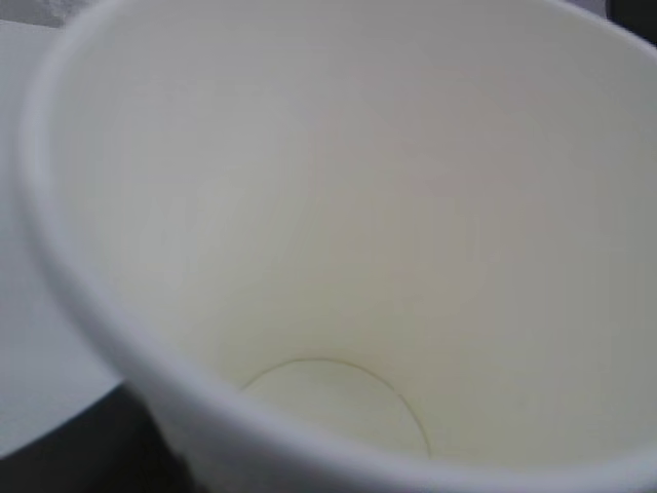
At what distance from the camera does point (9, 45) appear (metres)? 0.444 m.
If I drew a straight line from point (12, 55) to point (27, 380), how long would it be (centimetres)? 34.1 cm.
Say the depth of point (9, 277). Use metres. 0.244 m.
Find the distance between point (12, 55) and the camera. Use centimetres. 43.1 cm.
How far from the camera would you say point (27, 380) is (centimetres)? 20.4 cm.
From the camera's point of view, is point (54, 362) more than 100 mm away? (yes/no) Yes.
